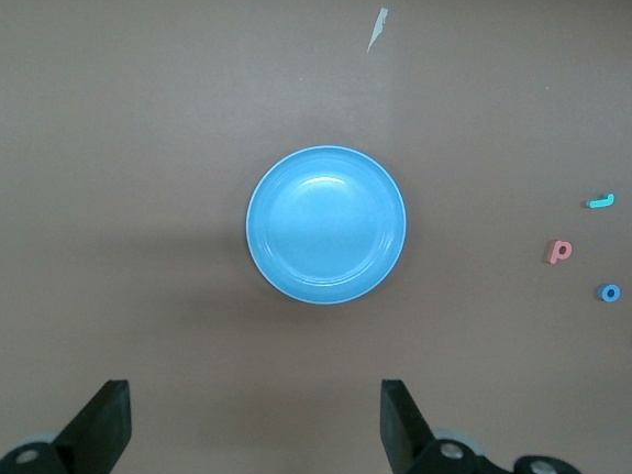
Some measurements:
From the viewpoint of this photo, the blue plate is 53.9 cm away.
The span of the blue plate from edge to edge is 19.8 cm.
